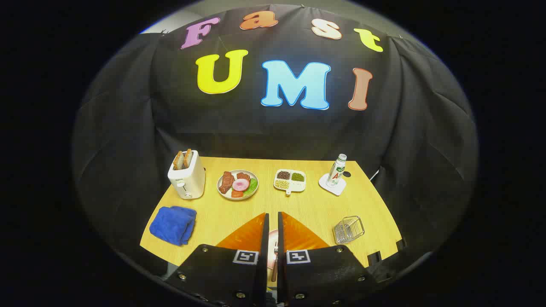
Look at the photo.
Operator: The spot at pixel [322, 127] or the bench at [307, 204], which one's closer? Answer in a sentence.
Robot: Of the bench at [307, 204] and the spot at pixel [322, 127], the camera is closer to the bench at [307, 204].
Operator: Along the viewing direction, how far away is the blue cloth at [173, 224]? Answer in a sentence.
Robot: The blue cloth at [173, 224] lies at roughly 30.4 centimetres from the camera.
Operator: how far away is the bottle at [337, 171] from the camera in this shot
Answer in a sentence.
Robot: From where the picture was taken, the bottle at [337, 171] is about 60.4 centimetres away.
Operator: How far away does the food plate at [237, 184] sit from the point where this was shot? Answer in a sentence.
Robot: The food plate at [237, 184] appears at a camera distance of 58.9 centimetres.
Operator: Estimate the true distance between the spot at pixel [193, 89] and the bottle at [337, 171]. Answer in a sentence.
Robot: The segment joining the spot at pixel [193, 89] and the bottle at [337, 171] has a length of 88.2 centimetres.
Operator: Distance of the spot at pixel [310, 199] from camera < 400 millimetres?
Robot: No
